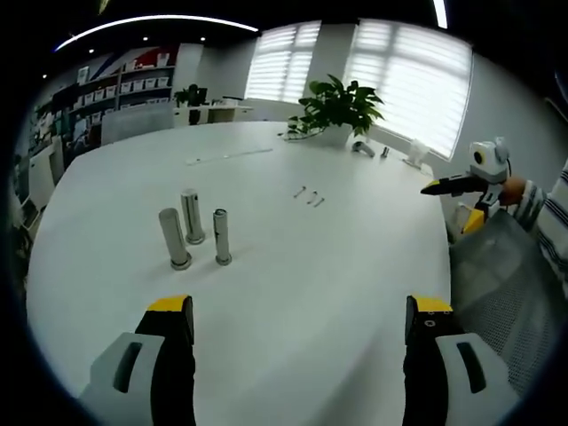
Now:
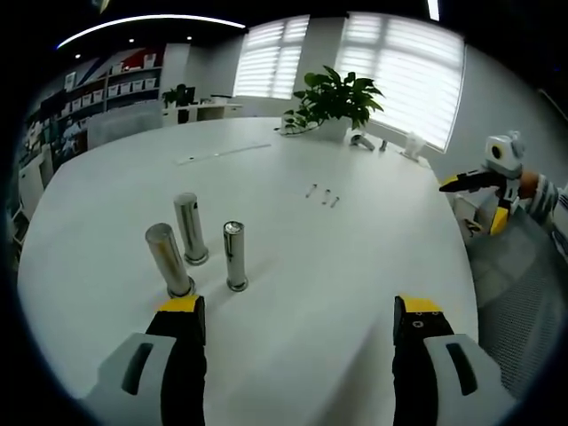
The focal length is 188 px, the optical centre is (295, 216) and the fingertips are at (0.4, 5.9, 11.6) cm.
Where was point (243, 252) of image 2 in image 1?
[227, 232]
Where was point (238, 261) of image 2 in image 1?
[223, 239]
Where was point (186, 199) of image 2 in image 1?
[190, 192]
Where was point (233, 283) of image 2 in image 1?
[220, 258]
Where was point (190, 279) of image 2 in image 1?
[188, 254]
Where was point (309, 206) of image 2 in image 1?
[297, 206]
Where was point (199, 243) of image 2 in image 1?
[197, 227]
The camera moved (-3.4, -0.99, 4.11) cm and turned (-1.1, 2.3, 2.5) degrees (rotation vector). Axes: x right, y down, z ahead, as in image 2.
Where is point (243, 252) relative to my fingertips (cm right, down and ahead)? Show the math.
Same point in image 1: (227, 232)
Lens distortion: too large to triangulate
Depth by eye ~ 12.4 cm
Right of the camera ~ -3.6 cm
Down from the camera ~ 2.5 cm
From the fingertips = (right, down, depth) - fingertips = (-3.6, 2.5, 12.4) - (0.4, 5.9, 11.6) = (-4.0, -3.4, 0.8) cm
Between the fingers? no
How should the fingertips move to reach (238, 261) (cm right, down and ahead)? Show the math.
Same point in image 1: (223, 239)
Lens distortion: too large to triangulate
Depth by eye ~ 12.4 cm
Right of the camera ~ -4.0 cm
Down from the camera ~ 3.1 cm
From the fingertips = (right, down, depth) - fingertips = (-4.0, 3.1, 12.4) - (0.4, 5.9, 11.6) = (-4.4, -2.8, 0.8) cm
Between the fingers? no
